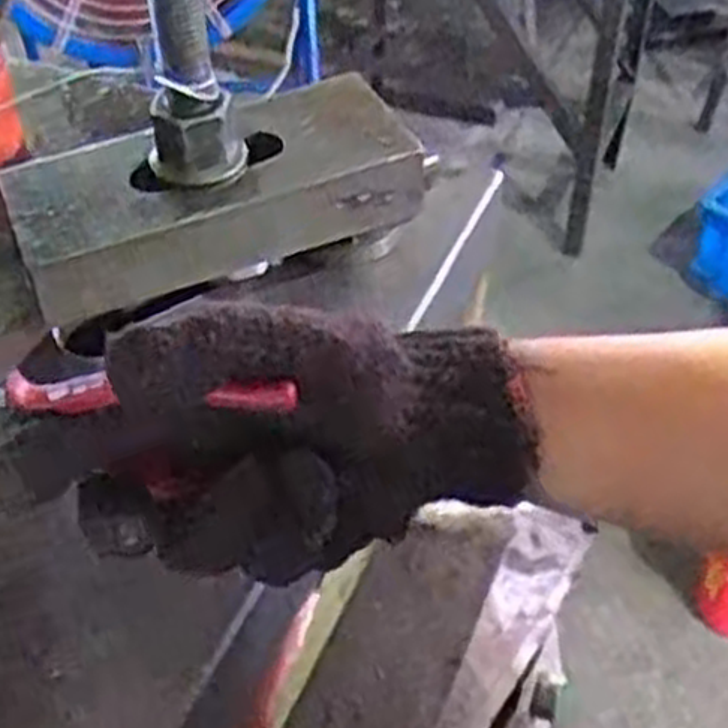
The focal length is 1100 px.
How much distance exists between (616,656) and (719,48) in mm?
1534

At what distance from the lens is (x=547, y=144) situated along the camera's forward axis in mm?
2347

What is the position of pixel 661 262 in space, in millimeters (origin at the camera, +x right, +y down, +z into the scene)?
(533, -185, 2057)

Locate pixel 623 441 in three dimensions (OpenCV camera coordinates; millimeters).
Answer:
(93, 27, 414)

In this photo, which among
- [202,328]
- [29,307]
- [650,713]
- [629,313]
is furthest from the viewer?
[629,313]

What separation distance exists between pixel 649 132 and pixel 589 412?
208.9 cm

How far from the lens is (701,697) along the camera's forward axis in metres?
1.397

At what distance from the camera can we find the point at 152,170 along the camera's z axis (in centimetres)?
52.8

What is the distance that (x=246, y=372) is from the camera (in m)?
0.357

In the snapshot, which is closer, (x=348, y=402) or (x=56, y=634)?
(x=348, y=402)

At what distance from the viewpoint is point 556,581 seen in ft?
2.087

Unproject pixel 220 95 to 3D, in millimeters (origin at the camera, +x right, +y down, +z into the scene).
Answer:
(-68, -128, 515)

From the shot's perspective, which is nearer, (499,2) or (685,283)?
(685,283)

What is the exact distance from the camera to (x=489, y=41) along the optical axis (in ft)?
7.785

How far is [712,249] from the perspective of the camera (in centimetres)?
194.1

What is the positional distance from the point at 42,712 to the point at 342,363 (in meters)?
0.178

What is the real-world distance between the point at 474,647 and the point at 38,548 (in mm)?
245

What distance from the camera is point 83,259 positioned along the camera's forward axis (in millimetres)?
494

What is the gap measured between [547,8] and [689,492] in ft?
7.474

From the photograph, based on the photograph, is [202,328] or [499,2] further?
[499,2]

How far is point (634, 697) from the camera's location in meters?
1.448

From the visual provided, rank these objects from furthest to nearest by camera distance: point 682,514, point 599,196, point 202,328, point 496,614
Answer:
1. point 599,196
2. point 496,614
3. point 682,514
4. point 202,328

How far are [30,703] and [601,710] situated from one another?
108.2 cm
